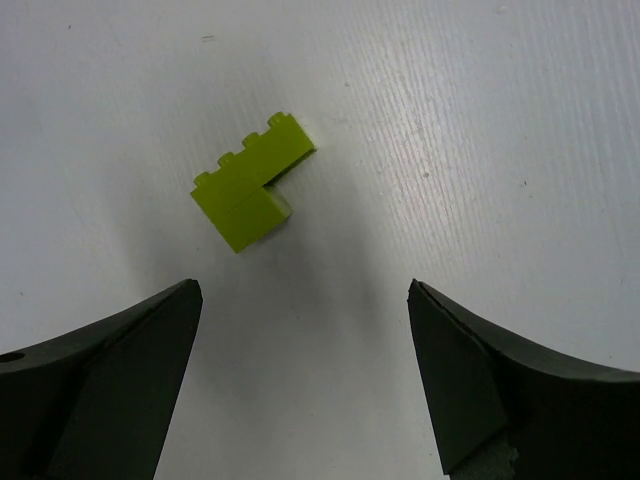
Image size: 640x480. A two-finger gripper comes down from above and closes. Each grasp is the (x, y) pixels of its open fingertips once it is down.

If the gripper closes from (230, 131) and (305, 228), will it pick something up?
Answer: Yes

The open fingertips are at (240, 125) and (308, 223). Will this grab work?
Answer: Yes

